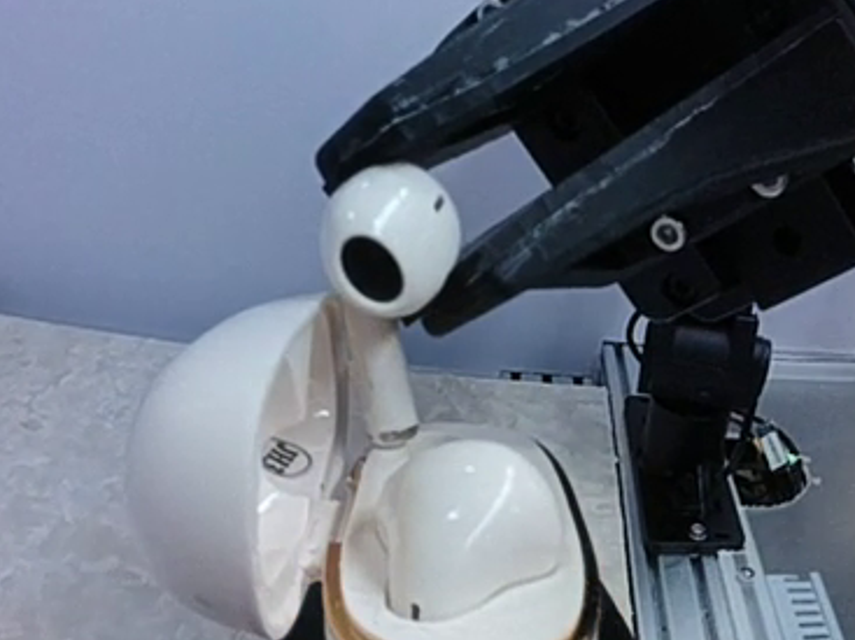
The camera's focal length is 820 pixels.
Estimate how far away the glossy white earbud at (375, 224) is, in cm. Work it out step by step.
Physical size ≈ 1.4 cm
Edges: (340, 189), (438, 288)
Apparent size = √((438 - 340)² + (288 - 189)²) = 139 px
Distance from the camera = focal length × physical size / apparent size = 820 × 1.4 / 139 = 8.3 cm
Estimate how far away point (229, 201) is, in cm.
80.3
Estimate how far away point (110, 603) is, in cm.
42.8
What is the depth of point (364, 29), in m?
0.739
